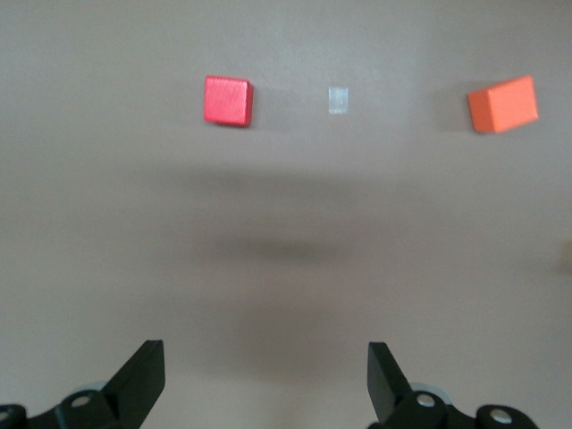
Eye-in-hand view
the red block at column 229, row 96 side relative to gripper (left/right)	left
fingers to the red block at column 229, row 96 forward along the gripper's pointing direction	24 centimetres
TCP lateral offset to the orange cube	25 centimetres right
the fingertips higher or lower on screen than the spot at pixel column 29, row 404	higher
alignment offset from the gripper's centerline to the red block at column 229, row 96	6 centimetres left, 18 centimetres up
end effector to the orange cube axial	24 centimetres
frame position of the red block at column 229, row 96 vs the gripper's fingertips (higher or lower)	higher
